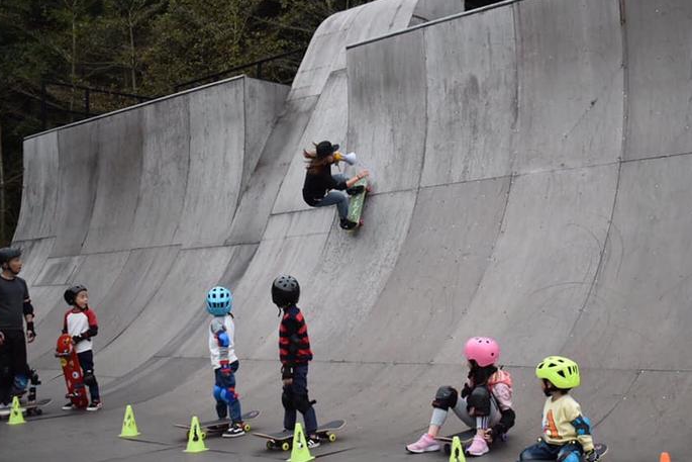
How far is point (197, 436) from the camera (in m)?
7.477
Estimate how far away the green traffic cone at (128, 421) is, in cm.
841.4
